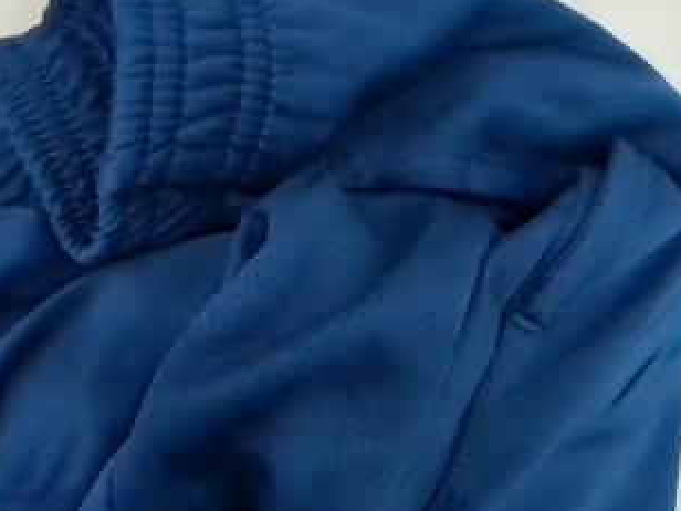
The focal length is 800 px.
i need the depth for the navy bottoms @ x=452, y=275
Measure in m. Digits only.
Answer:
0.149
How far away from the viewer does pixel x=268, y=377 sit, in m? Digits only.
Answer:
0.134
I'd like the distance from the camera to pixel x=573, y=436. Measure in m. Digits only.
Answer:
0.151
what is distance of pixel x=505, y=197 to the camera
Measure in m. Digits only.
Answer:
0.169
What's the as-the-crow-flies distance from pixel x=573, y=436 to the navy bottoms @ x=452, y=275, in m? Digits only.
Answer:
0.041
